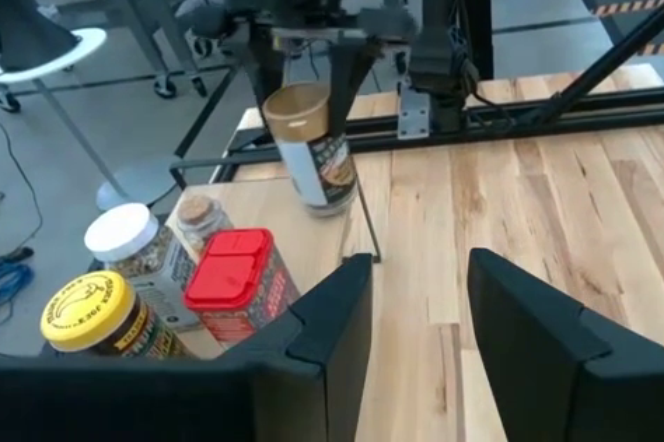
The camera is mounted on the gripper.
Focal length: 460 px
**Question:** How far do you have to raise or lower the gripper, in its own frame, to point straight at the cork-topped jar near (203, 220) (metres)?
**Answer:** It's 0.095 metres down.

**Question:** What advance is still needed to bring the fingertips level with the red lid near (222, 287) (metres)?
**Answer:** Around 0.153 metres to go.

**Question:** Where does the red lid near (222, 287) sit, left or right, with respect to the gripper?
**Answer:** Going by the photo, left.

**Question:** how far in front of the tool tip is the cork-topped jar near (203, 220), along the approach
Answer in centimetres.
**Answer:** 25.5 centimetres in the pointing direction.

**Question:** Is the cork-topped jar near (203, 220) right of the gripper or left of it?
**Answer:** My answer: left.

